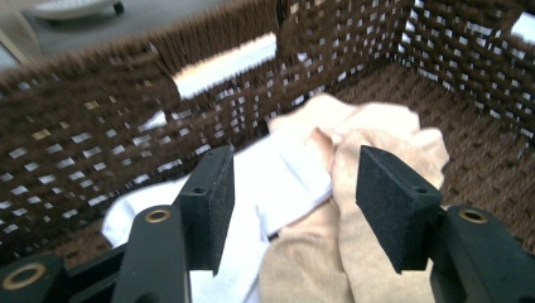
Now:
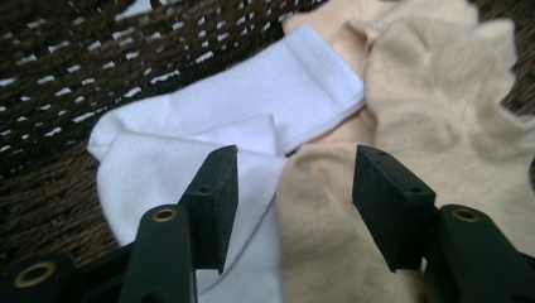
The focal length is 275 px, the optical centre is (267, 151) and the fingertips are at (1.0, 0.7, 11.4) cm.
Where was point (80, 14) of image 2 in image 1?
[112, 129]
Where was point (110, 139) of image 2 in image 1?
[123, 224]
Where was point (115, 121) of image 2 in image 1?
[126, 207]
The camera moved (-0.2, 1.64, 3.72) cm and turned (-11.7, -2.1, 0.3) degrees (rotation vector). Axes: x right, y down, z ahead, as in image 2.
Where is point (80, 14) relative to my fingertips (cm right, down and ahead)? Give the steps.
Match in image 1: (112, 129)
Lens distortion: small
Without the rotation = (112, 129) rotated by (11.7, 2.1, -0.3) degrees = (119, 73)
Disparity in y = 73 - 14 = 59 px
Pixels from centre = 73 - 151 = -78 px
Depth = (focal length × move down - pixels from centre × move ahead) / disparity = (275 × 1.64 - (-78) × 3.72) / 59 = (451 - (-290.16)) / 59 = 741.16 / 59 = 12.6 cm
Right of the camera ≈ -8.7 cm
Down from the camera ≈ -6.4 cm
Offset = (right, down, depth) - fingertips = (-8.7, -6.4, 12.6) - (1.0, 0.7, 11.4) = (-9.7, -7.1, 1.2) cm
Between the fingers? no
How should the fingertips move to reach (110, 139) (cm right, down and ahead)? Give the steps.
Match in image 1: (123, 224)
Lens distortion: small
Without the rotation = (123, 224) rotated by (11.7, 2.1, -0.3) degrees = (140, 166)
Disparity in x = 140 - 110 = 30 px
Pixels from centre = 140 - 267 = -127 px
Depth = (focal length × move right - pixels from centre × move ahead) / disparity = (275 × (-0.2) - (-127) × 3.72) / 30 = (-55 - (-472.44)) / 30 = 417.44 / 30 = 13.9 cm
Right of the camera = (x - centre x) × depth / focal length = (110 - 267) × 13.9 / 275 = -7.9 cm
Down from the camera = (y - centre y) × depth / focal length = (139 - 151) × 13.9 / 275 = -0.6 cm
Offset = (right, down, depth) - fingertips = (-7.9, -0.6, 13.9) - (1.0, 0.7, 11.4) = (-8.9, -1.3, 2.5) cm
Between the fingers? no
